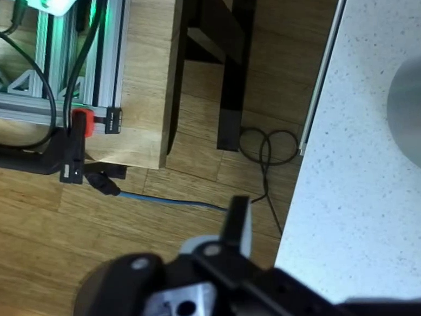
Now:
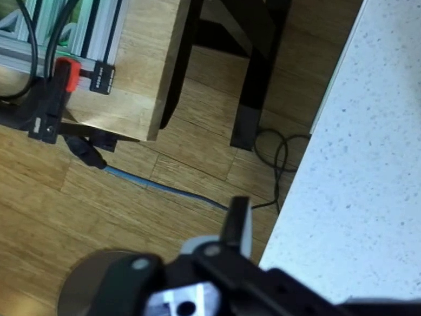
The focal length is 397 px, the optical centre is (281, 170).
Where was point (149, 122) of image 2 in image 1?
[159, 152]
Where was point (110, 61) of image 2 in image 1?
[117, 105]
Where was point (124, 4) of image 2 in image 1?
[122, 53]
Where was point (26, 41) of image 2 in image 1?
[41, 97]
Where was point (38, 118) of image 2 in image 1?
[67, 164]
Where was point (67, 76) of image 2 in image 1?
[84, 124]
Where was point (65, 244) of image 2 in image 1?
[70, 261]
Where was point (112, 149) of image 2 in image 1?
[123, 177]
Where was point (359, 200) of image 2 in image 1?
[347, 201]
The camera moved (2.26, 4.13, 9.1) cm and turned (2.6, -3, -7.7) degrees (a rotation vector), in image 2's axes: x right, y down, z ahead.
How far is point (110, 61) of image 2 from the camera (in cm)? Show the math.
Same point in image 1: (117, 105)
Lens distortion: small
Corrected for the turn = (117, 105) rotated by (-2.6, 3, 7.7) degrees = (151, 105)
Disparity in y = 105 - 61 = 44 px
Pixels from centre = 105 - 170 = -65 px
Depth = (focal length * move down - pixels from centre * move ahead) / disparity = (397 * 4.13 - (-65) * 9.1) / 44 = (1639.61 - (-591.5)) / 44 = 2231.11 / 44 = 50.7 cm
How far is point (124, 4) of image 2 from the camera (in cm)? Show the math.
Same point in image 1: (122, 53)
Lens distortion: small
Corrected for the turn = (122, 53) rotated by (-2.6, 3, 7.7) degrees = (163, 56)
Disparity in y = 56 - 4 = 52 px
Pixels from centre = 56 - 170 = -114 px
Depth = (focal length * move down - pixels from centre * move ahead) / disparity = (397 * 4.13 - (-114) * 9.1) / 52 = (1639.61 - (-1037.4)) / 52 = 2677.01 / 52 = 51.5 cm
